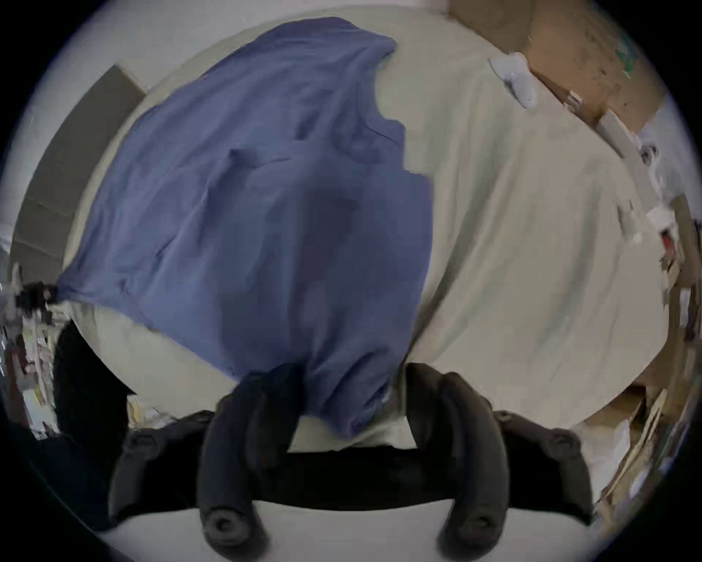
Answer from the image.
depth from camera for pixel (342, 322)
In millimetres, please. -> 112 millimeters
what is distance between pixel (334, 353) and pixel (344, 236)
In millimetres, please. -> 66 millimeters
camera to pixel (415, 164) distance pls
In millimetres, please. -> 116 millimeters
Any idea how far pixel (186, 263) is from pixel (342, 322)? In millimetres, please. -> 117 millimeters
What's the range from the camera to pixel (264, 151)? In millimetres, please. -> 118 millimeters
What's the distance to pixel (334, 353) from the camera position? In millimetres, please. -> 108 millimeters
